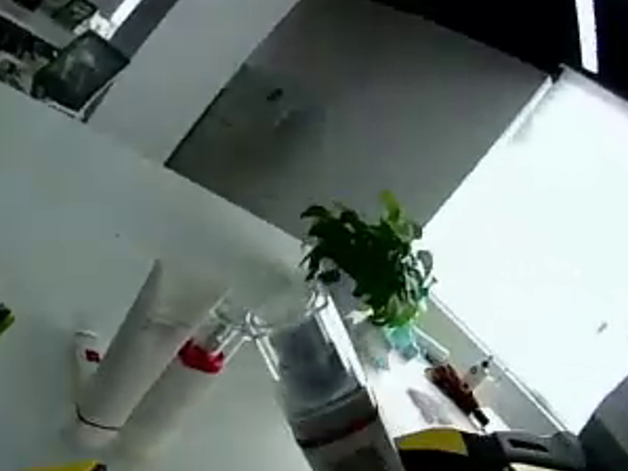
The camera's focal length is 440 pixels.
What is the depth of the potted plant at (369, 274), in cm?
117.5
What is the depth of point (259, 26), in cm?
280.5
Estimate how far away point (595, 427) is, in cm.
18.5
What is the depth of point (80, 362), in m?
0.368
